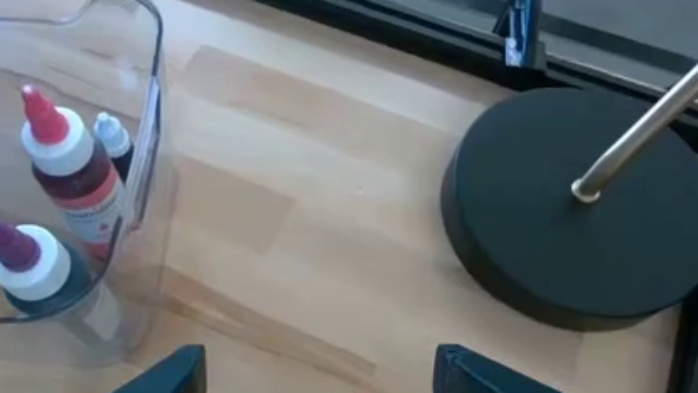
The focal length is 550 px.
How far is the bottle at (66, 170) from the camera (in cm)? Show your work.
Actual size ≈ 2.6 cm
Opposite edges: (43, 186), (101, 146)
Size in pixels = √((101 - 43)² + (186 - 146)²) = 70 px
Depth = focal length × actual size / size in pixels = 550 × 2.6 / 70 = 20.4 cm
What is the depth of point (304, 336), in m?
0.305
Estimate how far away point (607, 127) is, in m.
0.326
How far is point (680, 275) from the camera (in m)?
0.291
